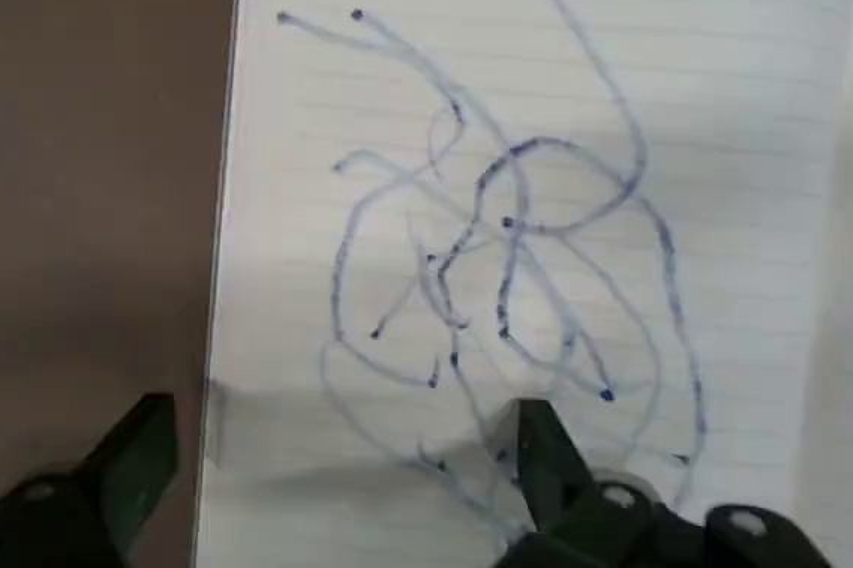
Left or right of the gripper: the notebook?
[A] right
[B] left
[A] right
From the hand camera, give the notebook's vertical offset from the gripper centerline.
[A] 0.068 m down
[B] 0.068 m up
[B] 0.068 m up
